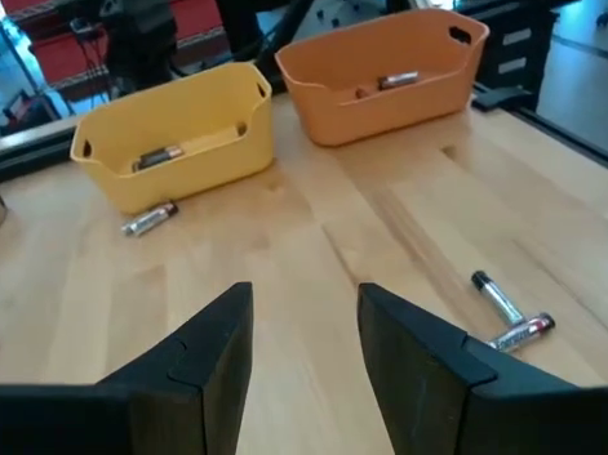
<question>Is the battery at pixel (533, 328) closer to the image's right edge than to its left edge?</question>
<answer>yes</answer>
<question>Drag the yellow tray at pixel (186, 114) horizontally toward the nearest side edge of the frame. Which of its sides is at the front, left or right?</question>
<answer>left</answer>
